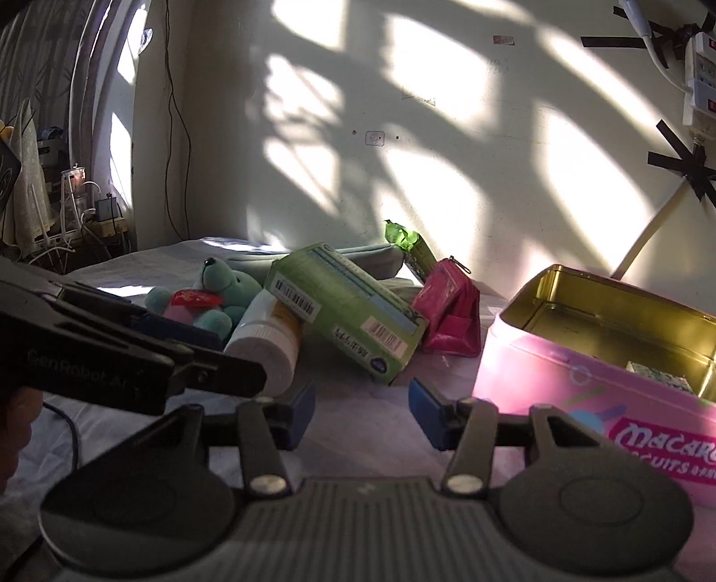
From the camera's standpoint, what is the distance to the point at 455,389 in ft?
0.804

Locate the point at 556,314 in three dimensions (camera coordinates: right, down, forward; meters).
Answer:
(0.261, 0.008, 0.405)

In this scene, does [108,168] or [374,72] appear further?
[108,168]

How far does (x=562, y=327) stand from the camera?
1.201ft

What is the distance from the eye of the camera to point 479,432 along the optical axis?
0.076 m

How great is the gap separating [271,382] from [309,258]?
107 millimetres

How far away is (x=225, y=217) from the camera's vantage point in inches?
28.03

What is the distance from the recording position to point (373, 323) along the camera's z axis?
25.2 cm

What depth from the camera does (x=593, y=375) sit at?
152 mm

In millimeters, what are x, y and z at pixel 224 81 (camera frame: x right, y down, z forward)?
(-326, -520, 584)

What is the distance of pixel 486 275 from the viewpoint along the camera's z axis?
477 millimetres

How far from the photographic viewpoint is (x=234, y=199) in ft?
2.231

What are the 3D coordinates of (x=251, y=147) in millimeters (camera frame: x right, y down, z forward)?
(-240, -335, 611)

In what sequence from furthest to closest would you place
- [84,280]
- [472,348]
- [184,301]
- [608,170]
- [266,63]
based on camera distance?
[266,63] → [84,280] → [608,170] → [472,348] → [184,301]

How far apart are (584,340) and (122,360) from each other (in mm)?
424

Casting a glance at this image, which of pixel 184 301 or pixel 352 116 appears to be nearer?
pixel 184 301

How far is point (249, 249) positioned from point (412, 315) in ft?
1.462

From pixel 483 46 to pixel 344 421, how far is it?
1.672 ft

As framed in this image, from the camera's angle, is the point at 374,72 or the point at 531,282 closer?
the point at 531,282

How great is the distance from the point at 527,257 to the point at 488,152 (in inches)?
6.31

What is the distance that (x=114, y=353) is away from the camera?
79 millimetres

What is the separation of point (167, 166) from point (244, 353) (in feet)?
2.549

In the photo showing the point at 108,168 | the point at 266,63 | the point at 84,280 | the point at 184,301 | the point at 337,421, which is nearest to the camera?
the point at 337,421
